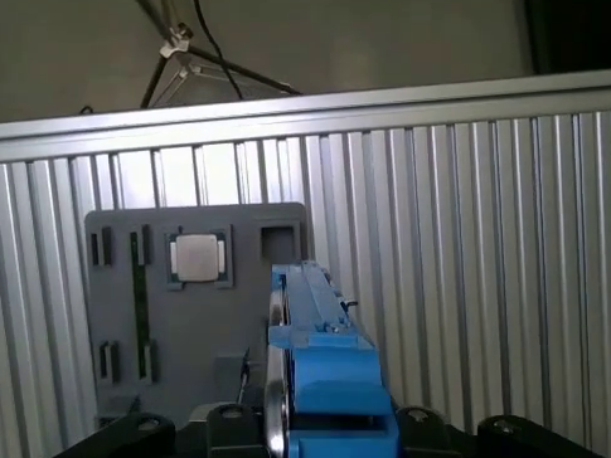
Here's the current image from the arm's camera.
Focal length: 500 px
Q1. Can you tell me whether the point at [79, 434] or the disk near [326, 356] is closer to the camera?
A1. The closer one is the disk near [326, 356].

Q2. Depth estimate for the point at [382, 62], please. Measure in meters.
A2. That's 1.195 m.

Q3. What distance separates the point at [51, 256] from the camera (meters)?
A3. The point at [51, 256] sits about 0.451 m away.

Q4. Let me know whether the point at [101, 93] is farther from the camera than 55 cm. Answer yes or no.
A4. yes

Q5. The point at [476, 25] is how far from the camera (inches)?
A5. Looks like 47.8 in.

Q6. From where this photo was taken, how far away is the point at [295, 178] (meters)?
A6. Estimated at 0.467 m.

